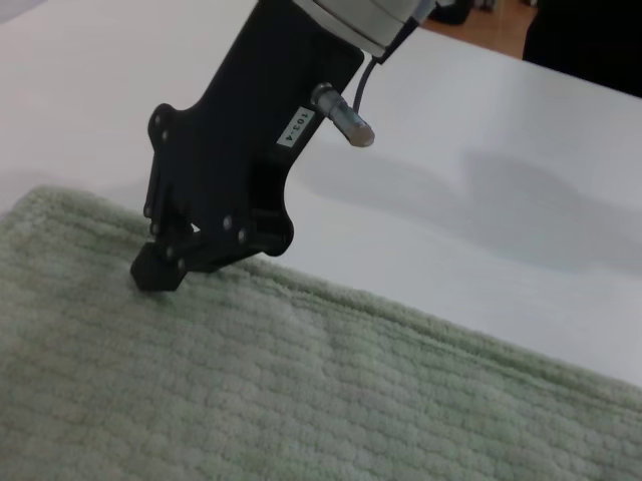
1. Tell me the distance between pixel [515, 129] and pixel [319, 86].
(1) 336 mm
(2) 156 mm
1
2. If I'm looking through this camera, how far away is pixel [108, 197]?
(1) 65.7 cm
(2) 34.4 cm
2
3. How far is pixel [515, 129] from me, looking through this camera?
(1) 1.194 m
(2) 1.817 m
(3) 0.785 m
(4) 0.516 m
4
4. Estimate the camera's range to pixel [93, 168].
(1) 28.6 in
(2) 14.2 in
2
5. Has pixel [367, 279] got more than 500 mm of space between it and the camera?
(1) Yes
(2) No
2
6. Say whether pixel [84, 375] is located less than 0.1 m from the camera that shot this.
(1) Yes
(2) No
2
